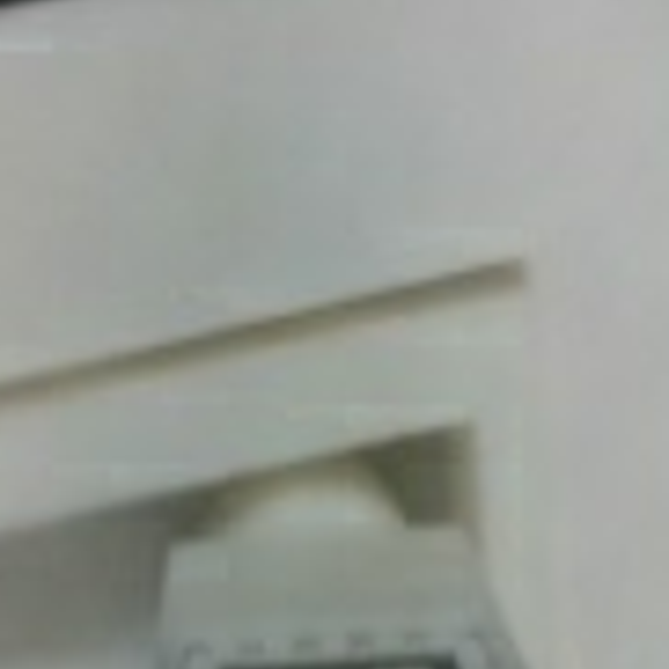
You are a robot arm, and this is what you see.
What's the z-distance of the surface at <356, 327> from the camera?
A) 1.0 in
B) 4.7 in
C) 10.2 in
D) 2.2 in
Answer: B
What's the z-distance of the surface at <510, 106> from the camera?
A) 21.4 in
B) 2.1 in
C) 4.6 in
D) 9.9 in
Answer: C
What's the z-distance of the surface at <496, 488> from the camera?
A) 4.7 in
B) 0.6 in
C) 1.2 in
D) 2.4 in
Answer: A
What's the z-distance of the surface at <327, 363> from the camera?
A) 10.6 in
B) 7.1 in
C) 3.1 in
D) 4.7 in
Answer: D
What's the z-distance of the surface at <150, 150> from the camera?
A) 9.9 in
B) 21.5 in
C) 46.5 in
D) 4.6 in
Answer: D
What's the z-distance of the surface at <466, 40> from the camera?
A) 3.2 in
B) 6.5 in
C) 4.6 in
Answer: C
